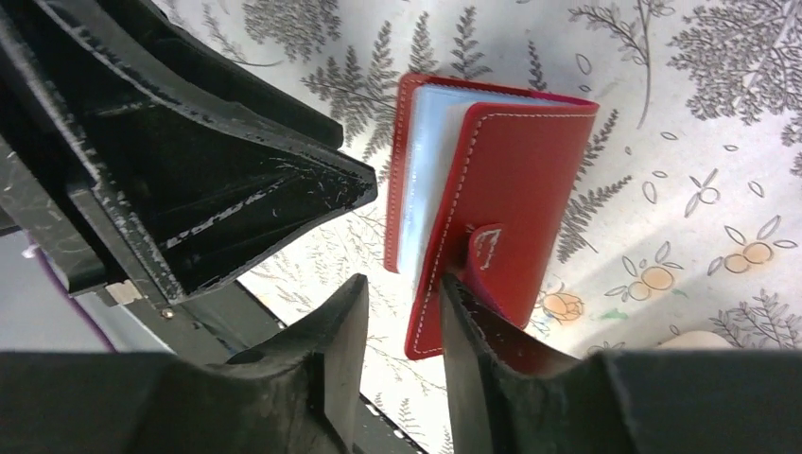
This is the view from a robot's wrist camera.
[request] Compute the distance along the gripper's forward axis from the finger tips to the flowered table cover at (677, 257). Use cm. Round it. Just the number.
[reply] 2
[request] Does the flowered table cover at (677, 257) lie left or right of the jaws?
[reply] right
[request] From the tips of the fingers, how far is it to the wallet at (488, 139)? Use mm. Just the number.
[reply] 60
